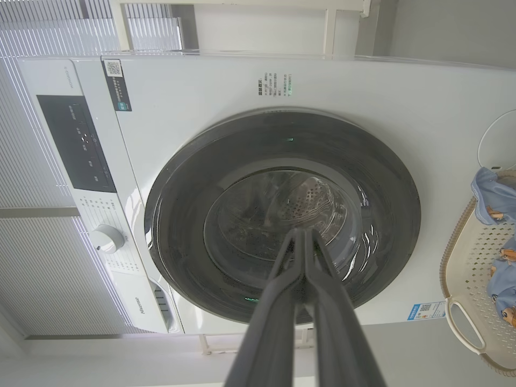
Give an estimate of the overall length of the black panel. About 5.9 in
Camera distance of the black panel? About 14.9 in
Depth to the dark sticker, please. About 13.3 in
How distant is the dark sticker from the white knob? About 10.7 in
